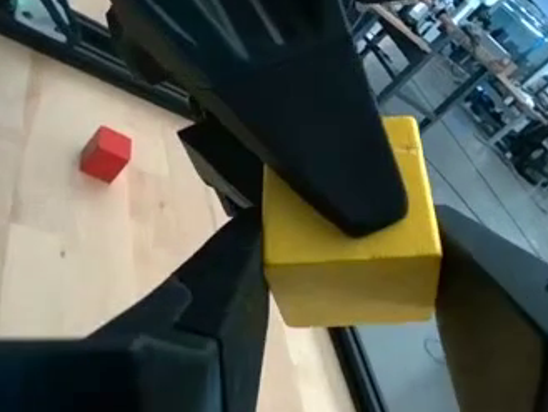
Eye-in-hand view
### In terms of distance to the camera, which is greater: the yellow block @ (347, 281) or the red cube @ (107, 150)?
red cube

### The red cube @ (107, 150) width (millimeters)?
34

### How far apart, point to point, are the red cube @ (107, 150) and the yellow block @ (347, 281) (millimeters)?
376

